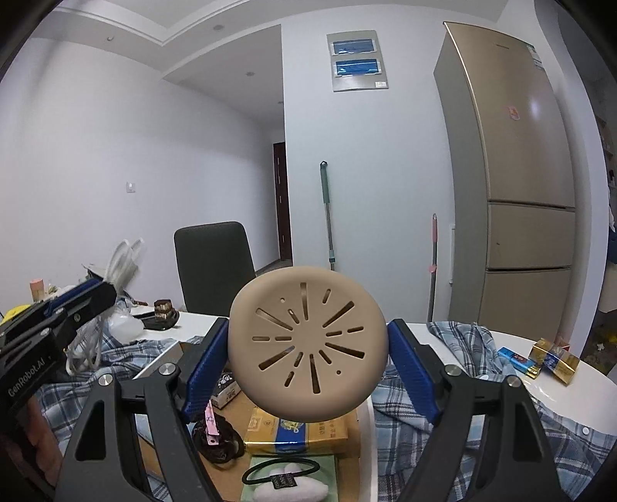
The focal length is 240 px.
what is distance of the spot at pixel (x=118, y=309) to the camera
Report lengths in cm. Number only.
36.8
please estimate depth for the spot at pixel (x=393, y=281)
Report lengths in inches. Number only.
50.7
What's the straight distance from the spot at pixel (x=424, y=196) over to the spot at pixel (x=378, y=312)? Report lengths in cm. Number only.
124.9
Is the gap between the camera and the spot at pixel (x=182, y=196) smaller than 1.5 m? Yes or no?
no
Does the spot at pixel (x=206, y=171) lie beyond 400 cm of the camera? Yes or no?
no
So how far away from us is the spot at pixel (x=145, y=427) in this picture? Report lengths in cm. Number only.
13.9
